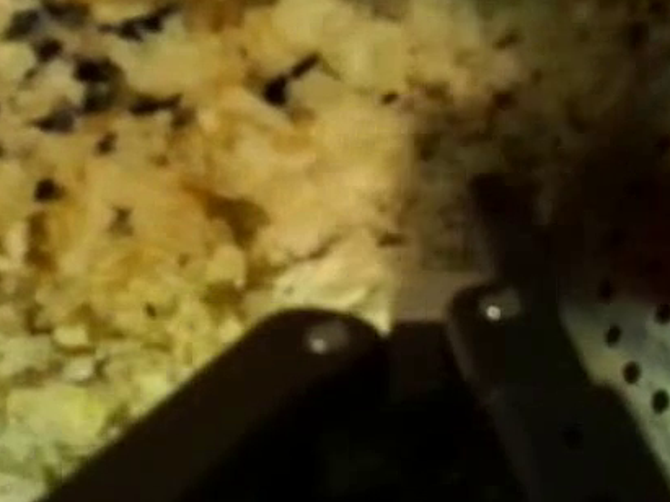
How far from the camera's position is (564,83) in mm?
166

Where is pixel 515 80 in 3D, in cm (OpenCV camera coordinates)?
(2.5, -2.4, 16.5)

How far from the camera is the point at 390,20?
15.9 cm

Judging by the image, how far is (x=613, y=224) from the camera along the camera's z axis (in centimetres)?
16.1

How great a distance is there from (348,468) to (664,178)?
6.7cm

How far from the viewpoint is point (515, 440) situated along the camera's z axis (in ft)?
0.317

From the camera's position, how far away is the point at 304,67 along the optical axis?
0.527 ft

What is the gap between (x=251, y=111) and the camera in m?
0.162

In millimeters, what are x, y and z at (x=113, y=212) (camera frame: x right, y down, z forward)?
(-30, -5, 166)

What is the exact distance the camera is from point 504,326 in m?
0.120

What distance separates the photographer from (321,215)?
0.558 feet

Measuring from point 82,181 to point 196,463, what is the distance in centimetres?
7.0

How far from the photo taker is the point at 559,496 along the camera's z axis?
0.090 meters

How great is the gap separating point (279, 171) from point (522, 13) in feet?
0.131

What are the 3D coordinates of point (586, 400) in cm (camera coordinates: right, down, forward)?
(2.1, 1.3, 10.1)
